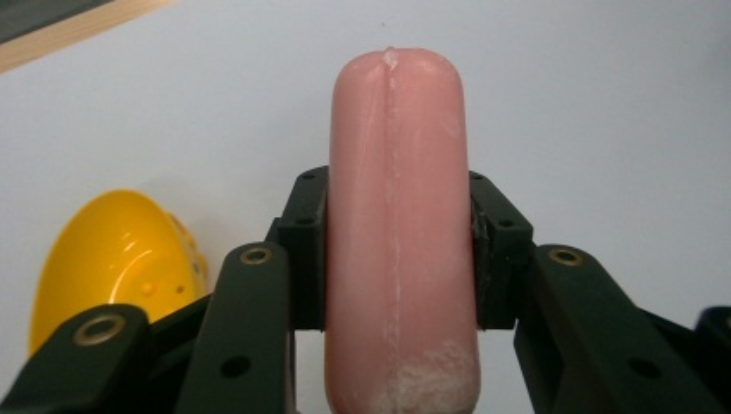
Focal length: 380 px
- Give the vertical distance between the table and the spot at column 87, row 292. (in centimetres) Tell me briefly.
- It's 4.0 centimetres up.
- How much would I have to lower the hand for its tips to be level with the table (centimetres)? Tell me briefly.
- I'd estimate 13.5 centimetres.
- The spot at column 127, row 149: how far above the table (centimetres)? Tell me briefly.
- It's 0.0 centimetres up.
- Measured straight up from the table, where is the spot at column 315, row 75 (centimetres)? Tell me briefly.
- It's 0.0 centimetres up.
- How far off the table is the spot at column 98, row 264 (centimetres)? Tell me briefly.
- Its height is 4.1 centimetres.
